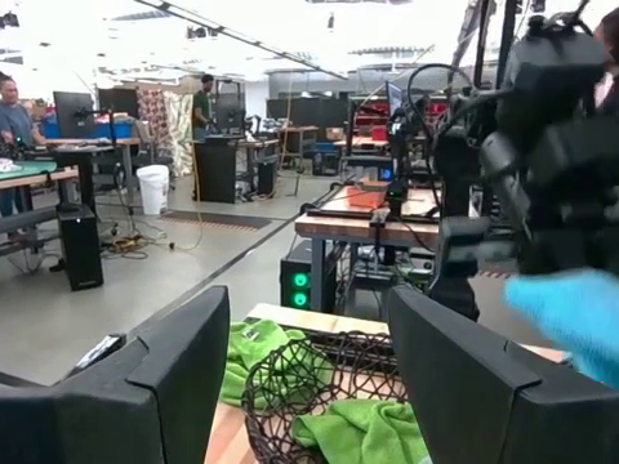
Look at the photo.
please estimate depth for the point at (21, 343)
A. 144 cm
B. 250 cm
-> B. 250 cm
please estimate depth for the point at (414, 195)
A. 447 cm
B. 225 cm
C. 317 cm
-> B. 225 cm
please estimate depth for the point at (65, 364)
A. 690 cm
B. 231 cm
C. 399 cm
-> B. 231 cm
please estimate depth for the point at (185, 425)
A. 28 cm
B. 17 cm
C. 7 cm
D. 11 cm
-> C. 7 cm
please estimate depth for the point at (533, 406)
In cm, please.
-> 6 cm.
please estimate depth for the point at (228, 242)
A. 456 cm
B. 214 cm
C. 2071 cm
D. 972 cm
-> A. 456 cm
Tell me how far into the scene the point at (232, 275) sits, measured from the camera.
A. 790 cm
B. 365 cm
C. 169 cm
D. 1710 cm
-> B. 365 cm
